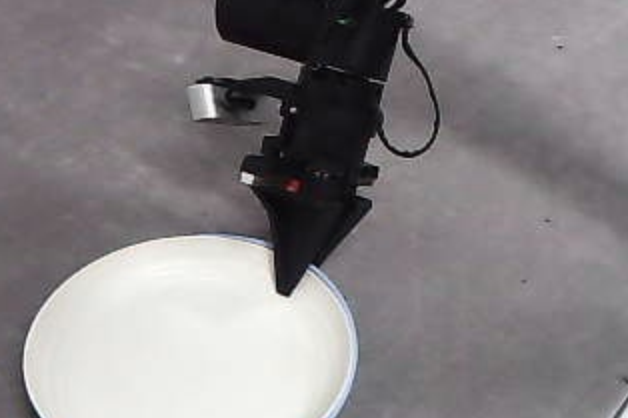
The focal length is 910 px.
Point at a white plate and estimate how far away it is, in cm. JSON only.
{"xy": [185, 379], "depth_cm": 59.1}
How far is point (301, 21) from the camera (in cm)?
58.2
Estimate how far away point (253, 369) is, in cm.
60.1
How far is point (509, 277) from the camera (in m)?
0.680
